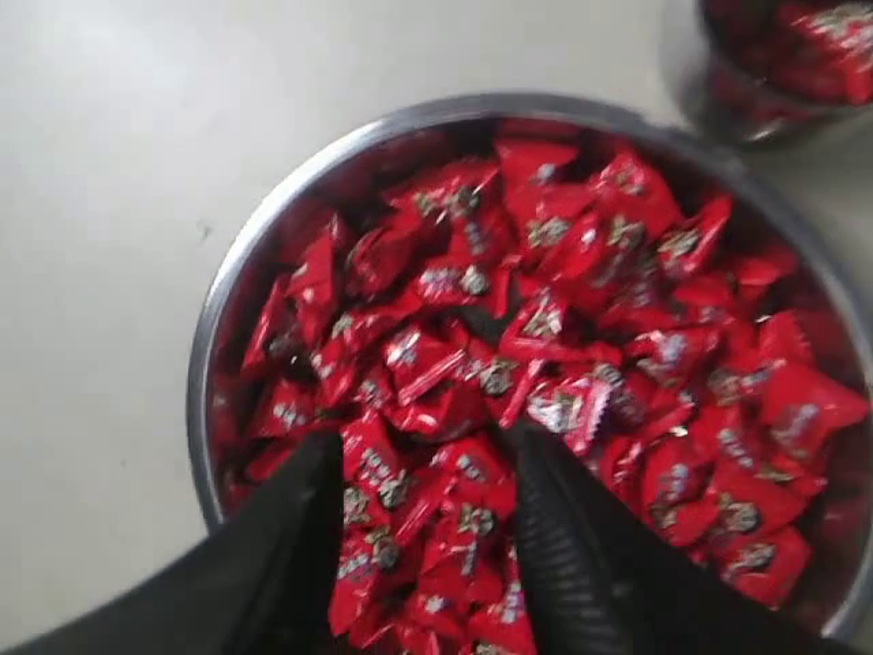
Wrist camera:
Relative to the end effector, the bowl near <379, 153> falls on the left.
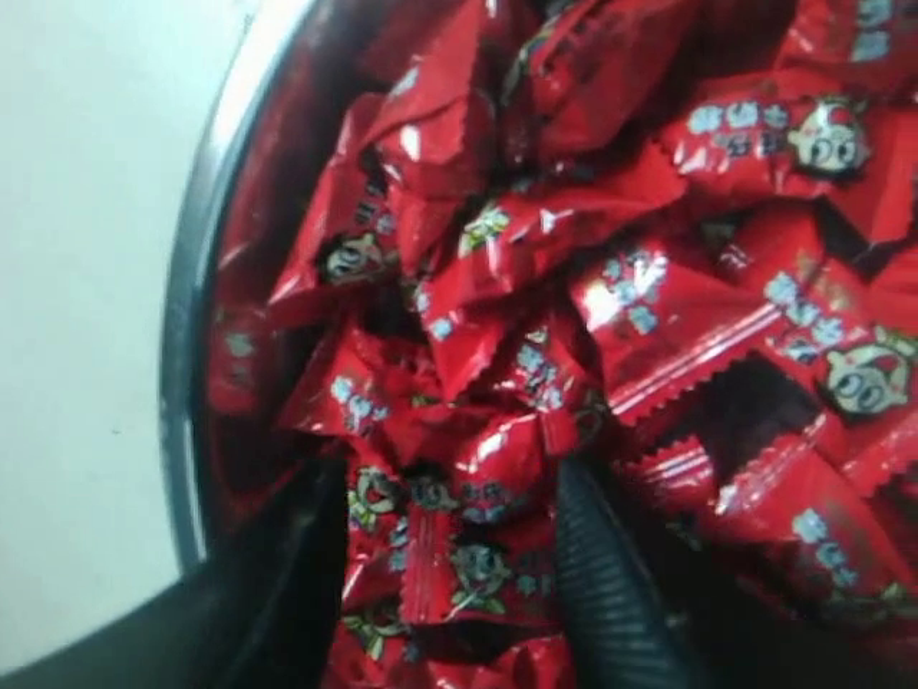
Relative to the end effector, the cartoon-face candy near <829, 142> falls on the right.
